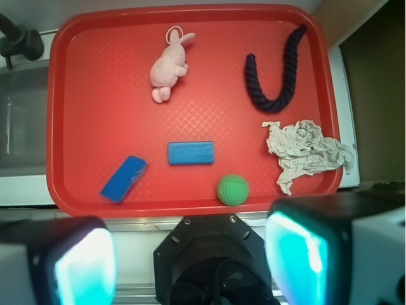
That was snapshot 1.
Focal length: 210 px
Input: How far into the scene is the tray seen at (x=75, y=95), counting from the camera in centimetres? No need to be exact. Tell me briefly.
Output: Maybe 30 cm.
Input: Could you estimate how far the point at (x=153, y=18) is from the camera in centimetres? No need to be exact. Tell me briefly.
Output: The depth is 30 cm.
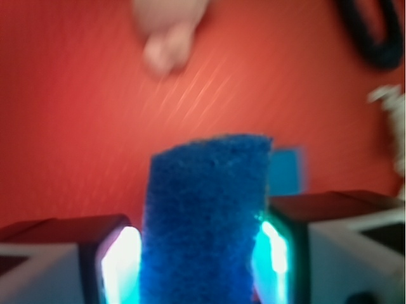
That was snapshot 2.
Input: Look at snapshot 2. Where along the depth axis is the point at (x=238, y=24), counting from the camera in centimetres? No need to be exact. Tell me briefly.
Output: Estimated at 13 cm.
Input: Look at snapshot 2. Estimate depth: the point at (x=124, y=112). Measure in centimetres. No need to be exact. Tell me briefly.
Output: Estimated at 13 cm.
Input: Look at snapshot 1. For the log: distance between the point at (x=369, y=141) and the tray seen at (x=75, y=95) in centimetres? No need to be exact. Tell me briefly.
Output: That's roughly 44 cm.
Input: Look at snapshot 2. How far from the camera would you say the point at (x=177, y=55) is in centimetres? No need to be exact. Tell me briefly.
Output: Depth: 12 cm.
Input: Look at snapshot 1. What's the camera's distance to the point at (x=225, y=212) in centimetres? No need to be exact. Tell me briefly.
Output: The depth is 28 cm.
